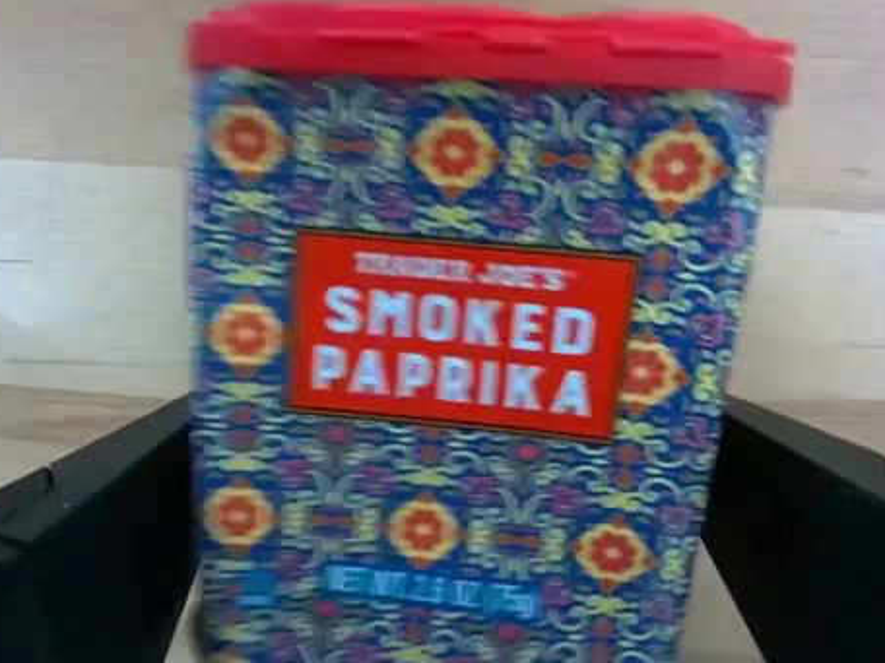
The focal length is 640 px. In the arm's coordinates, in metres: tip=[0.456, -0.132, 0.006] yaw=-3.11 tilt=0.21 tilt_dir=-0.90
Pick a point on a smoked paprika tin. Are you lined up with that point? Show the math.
Smoked paprika tin: at (478, 334)
Spot straight below the gripper: (462, 419)
Error right in the picture ≈ 0.003 m
Error up in the picture ≈ 0.023 m
Picture right, in the arm's axes = (cos(yaw), sin(yaw)) = (cos(-3.11), sin(-3.11)) = (-1.000, -0.032)
Picture up, in the arm's axes = (-sin(yaw), cos(yaw)) = (0.032, -1.000)
Move = error right × picture right + error up × picture up = 0.003 × (-1.000, -0.032) + 0.023 × (0.032, -1.000) = (-0.002, -0.023) m
Goal = tip + move = (0.456, -0.132) + (-0.002, -0.023) = (0.454, -0.155) m
Distance to move = √((-0.002)² + (-0.023)²) = 0.023 m
Lined up (within 0.02 m)? 0.023 ≥ 0.02, so no
